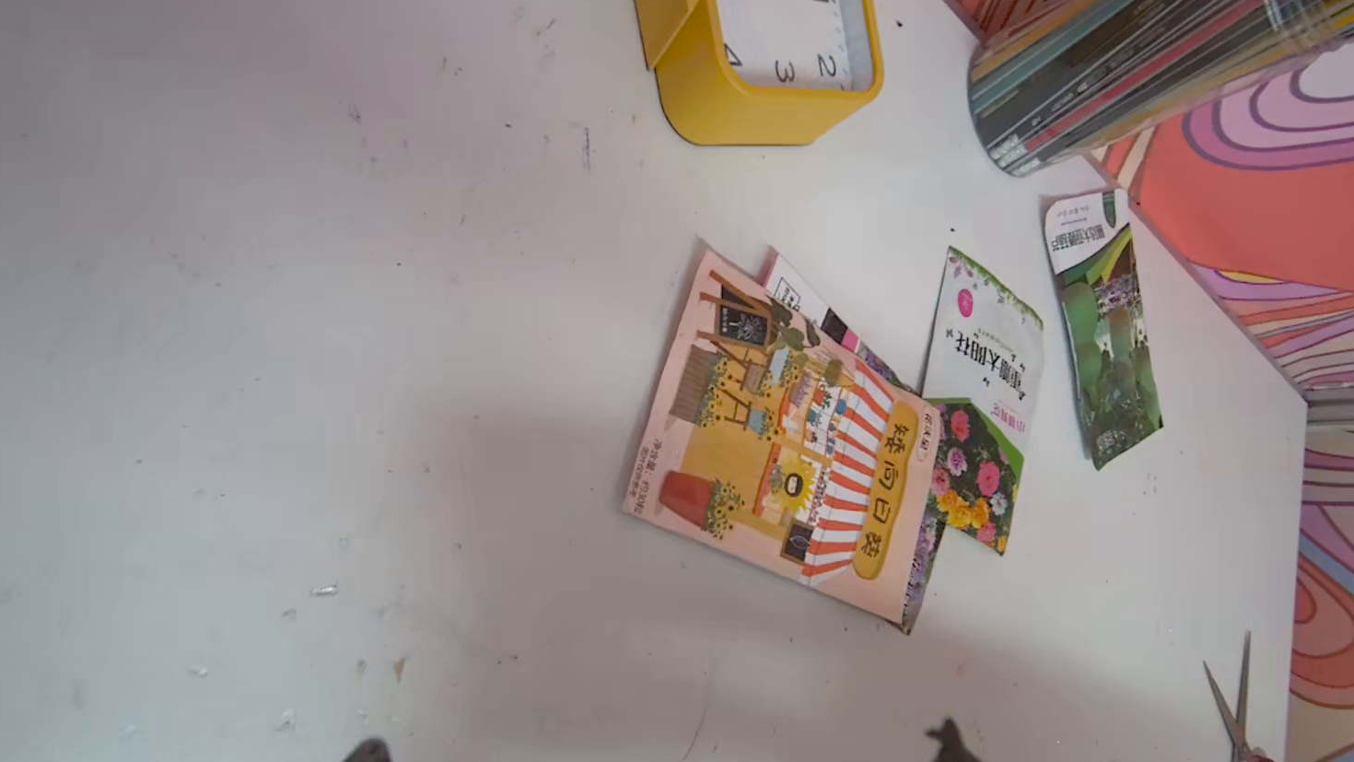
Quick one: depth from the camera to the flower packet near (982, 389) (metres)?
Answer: 0.376 metres
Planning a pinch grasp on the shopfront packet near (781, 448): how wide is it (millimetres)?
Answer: 113 millimetres
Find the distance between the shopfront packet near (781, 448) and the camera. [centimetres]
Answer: 29.4 centimetres
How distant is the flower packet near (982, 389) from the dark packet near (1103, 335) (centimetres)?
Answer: 14.4 centimetres
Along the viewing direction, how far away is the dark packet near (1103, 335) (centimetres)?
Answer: 44.1 centimetres
